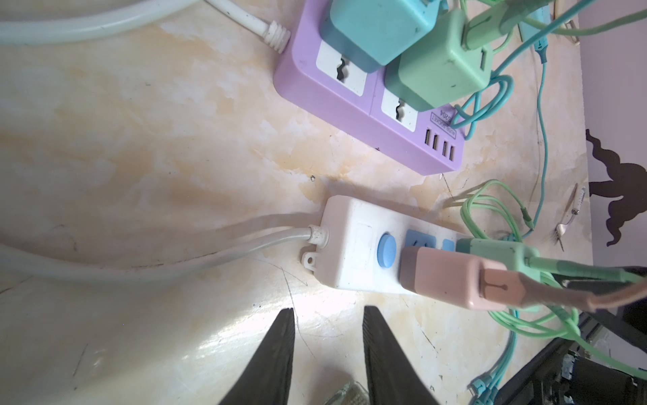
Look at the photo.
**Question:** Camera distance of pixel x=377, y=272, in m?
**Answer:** approx. 0.141 m

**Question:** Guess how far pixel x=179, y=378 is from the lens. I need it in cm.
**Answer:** approx. 11.3 cm

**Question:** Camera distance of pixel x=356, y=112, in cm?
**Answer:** approx. 14.1 cm

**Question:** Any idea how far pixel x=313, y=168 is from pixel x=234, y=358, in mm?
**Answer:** approx. 114 mm

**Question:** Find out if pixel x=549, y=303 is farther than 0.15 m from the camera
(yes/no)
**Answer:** no

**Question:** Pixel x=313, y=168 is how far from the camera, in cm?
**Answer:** approx. 15.4 cm

